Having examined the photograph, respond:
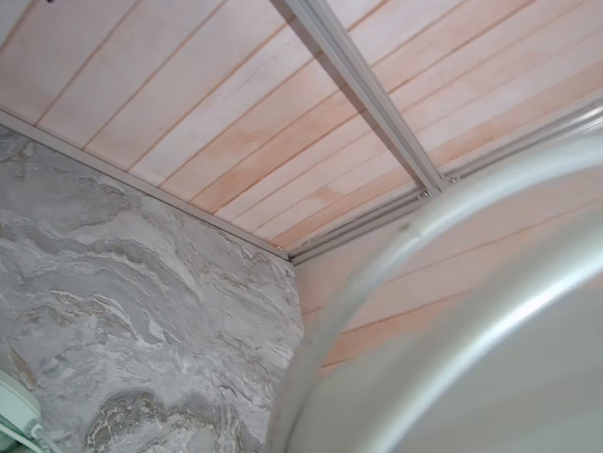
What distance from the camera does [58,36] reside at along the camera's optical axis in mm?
476

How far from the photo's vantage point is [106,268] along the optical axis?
0.542 m

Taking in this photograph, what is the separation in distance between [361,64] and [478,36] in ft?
0.639

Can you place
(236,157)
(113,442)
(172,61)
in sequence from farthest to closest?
1. (236,157)
2. (172,61)
3. (113,442)

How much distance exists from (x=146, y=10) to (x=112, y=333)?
1.227 feet

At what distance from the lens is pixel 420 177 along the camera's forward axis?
80.1 centimetres

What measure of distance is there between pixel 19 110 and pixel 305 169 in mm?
462

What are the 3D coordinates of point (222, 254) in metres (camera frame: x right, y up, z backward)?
(-0.156, -0.053, -0.770)

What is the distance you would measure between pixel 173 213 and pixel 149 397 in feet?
0.978

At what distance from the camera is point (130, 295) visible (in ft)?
1.829

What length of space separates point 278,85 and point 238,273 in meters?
0.347

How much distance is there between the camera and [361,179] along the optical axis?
0.851 meters

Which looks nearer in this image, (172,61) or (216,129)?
(172,61)

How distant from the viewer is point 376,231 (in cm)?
94.0

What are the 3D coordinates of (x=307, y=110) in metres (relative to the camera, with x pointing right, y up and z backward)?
(0.006, 0.171, -0.668)

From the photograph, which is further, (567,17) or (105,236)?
(567,17)

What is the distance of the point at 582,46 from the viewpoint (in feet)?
2.194

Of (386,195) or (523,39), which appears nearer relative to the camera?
(523,39)

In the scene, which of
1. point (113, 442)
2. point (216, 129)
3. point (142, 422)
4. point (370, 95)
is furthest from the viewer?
point (216, 129)

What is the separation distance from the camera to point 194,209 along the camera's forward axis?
0.757 metres

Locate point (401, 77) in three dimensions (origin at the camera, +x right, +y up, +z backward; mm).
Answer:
(150, 212, -649)

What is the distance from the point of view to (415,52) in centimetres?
61.9

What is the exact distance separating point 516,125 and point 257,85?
49.7 cm
